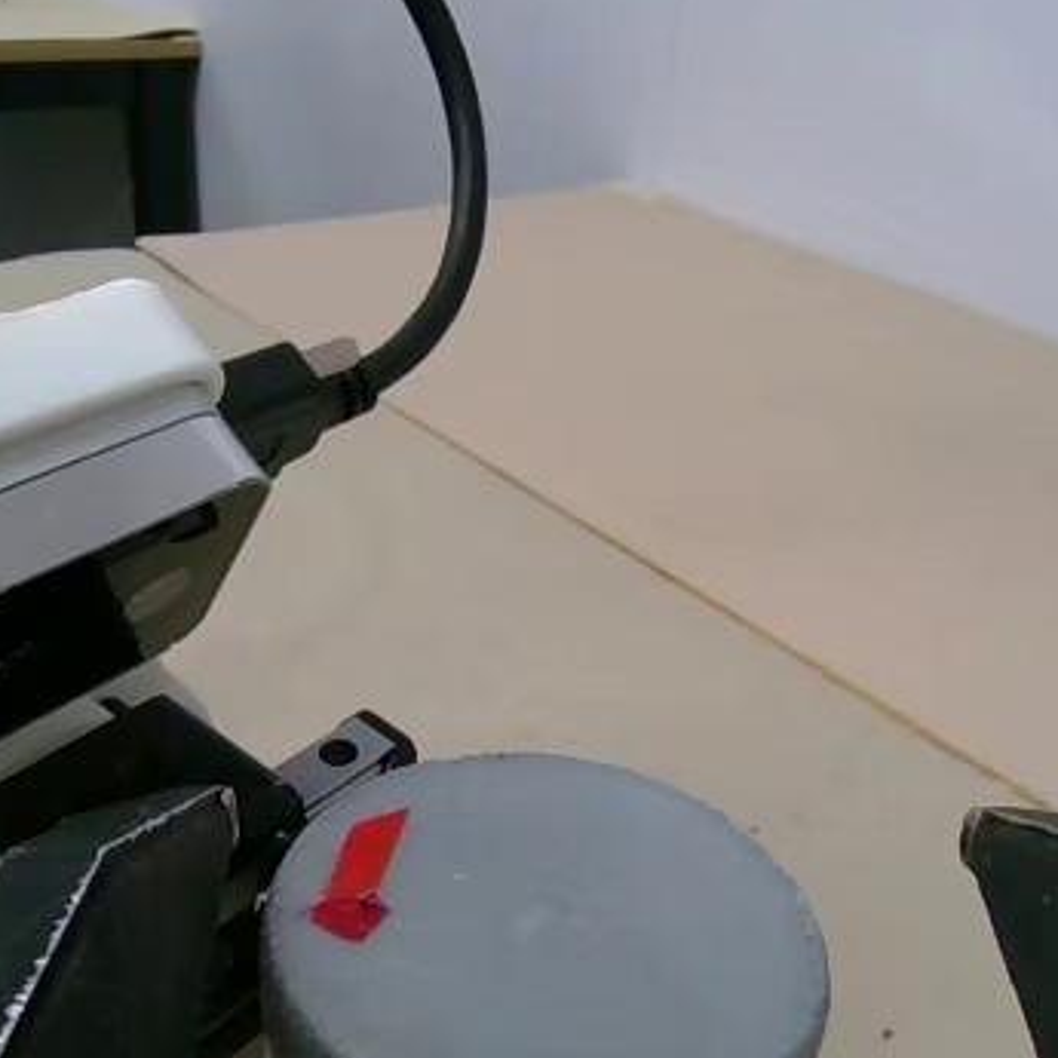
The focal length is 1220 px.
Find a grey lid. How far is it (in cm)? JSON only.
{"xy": [571, 1022], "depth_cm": 10.6}
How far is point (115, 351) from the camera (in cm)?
12.6
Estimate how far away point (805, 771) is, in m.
0.336
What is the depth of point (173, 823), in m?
0.089
